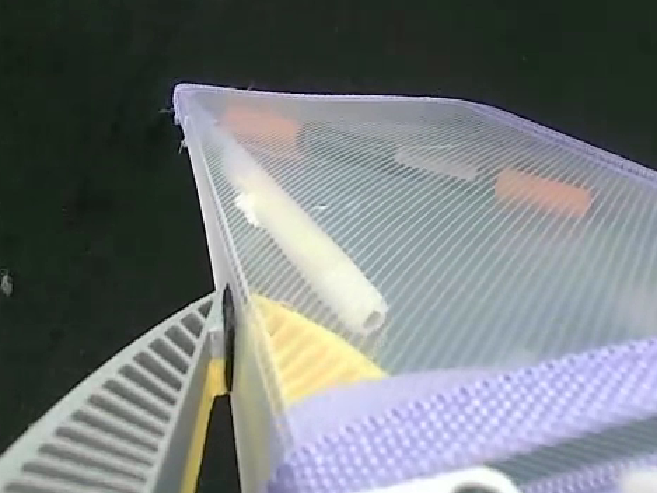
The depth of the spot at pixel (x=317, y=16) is 28.7 cm.
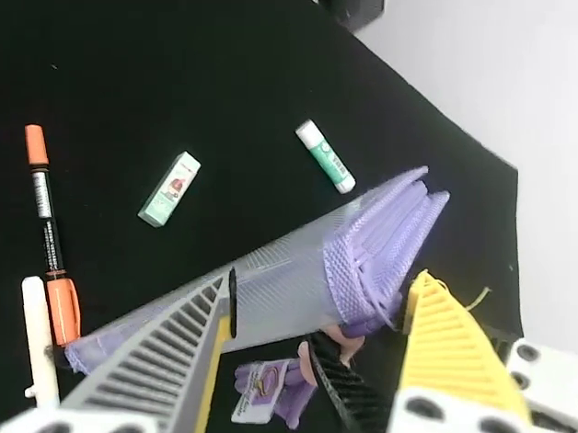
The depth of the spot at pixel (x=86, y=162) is 31.5 cm.
